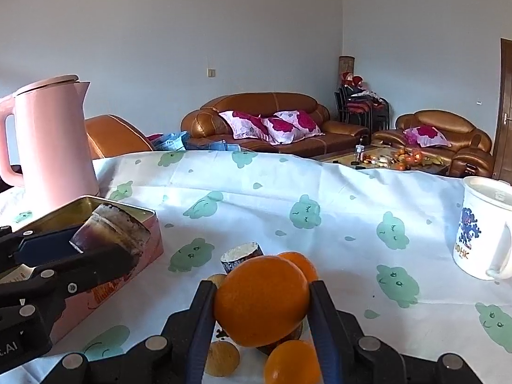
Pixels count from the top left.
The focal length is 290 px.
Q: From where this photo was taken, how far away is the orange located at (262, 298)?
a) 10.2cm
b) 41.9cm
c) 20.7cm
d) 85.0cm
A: a
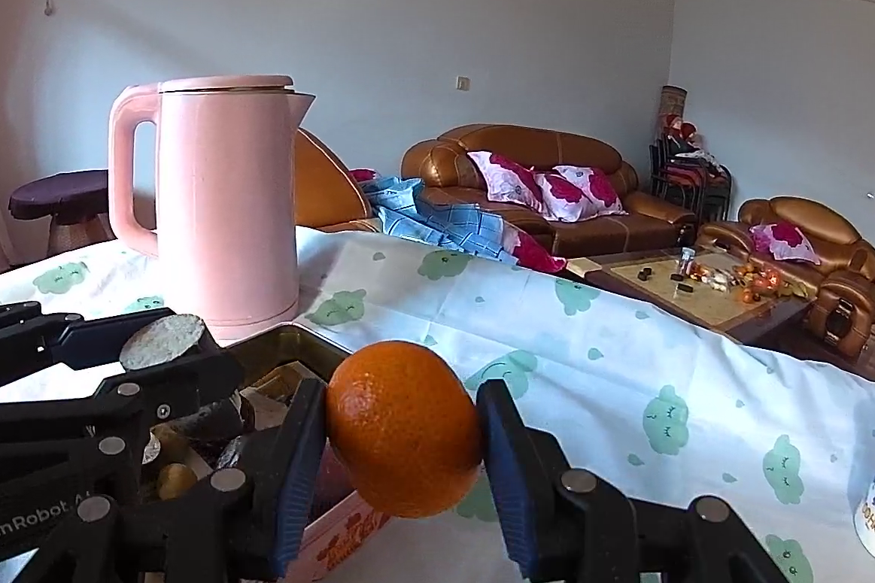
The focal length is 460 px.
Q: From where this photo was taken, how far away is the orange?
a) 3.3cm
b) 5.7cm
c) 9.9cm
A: c
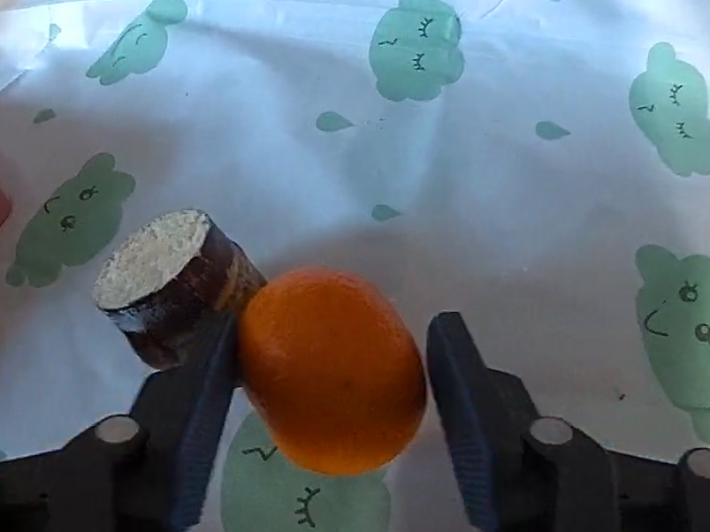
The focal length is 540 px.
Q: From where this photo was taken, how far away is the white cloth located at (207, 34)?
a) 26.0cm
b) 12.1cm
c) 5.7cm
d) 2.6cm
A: a
